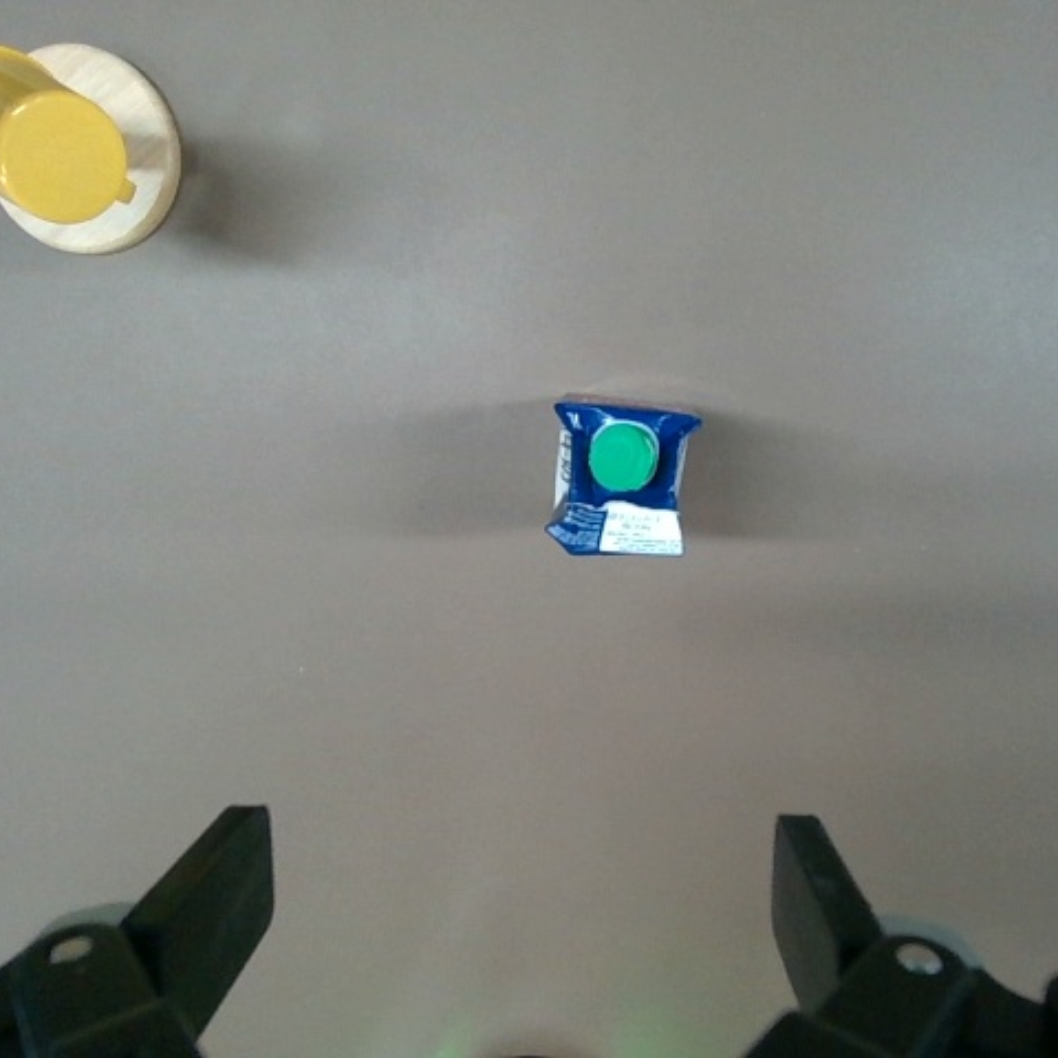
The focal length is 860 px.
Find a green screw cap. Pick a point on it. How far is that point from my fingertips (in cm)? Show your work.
Where the fingertips would meet: at (524, 861), depth: about 16.4 cm
Green screw cap: at (622, 446), depth: about 39.0 cm
Forward = object depth - fingertip depth = 39.0 - 16.4 = 22.6 cm
Right of the fingertips: about 3.1 cm
Down from the fingertips: about -10.4 cm
Total distance = sqrt(forward^2 + right^2 + down^2) = sqrt(22.6^2 + 3.1^2 + (-10.4)^2) = 25.1 cm
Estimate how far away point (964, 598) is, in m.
0.604
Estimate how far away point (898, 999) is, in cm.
9.7
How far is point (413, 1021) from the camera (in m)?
0.689
